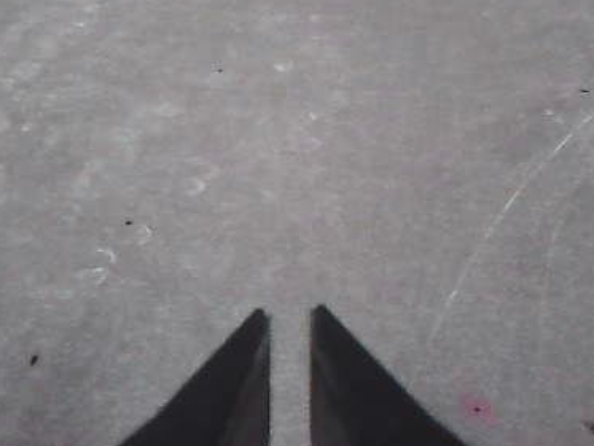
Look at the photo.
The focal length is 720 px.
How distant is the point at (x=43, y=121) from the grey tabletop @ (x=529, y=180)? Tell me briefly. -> roughly 263 millimetres
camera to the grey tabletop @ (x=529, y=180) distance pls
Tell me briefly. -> Around 367 millimetres.
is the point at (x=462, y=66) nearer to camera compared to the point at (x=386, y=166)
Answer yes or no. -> no
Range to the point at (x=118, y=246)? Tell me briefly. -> Roughly 318 millimetres from the viewpoint.
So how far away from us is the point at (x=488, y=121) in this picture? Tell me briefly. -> Looks like 412 millimetres.
